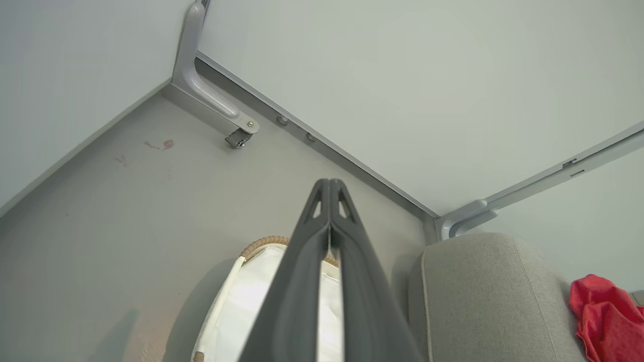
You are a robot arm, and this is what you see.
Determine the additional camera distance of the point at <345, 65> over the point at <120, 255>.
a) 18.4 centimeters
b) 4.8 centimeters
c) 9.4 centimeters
a) 18.4 centimeters
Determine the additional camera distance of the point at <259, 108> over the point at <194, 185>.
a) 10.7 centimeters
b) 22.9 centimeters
b) 22.9 centimeters
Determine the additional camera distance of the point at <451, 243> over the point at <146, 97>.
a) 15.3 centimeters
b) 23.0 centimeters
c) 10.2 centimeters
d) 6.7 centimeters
a) 15.3 centimeters
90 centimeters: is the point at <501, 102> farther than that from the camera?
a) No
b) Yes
a) No
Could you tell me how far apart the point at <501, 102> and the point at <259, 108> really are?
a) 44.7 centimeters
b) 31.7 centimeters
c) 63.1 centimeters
c) 63.1 centimeters
